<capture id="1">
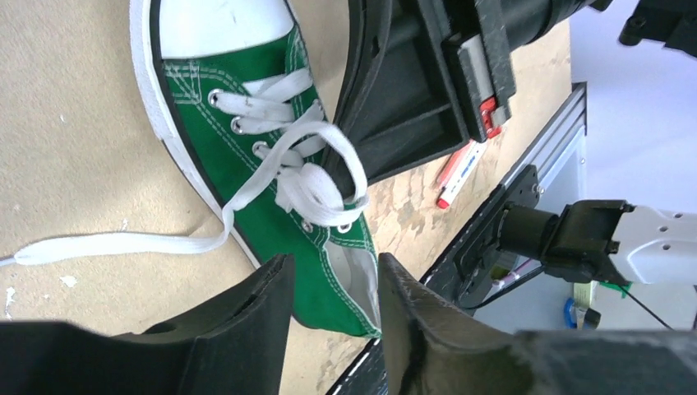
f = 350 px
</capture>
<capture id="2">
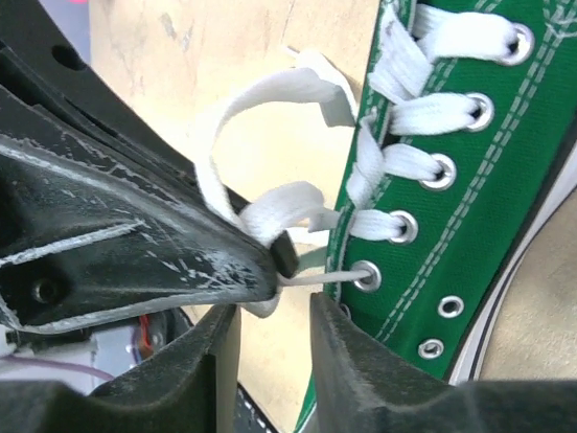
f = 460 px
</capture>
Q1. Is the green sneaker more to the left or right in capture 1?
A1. Left.

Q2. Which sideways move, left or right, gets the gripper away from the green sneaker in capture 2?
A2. Left.

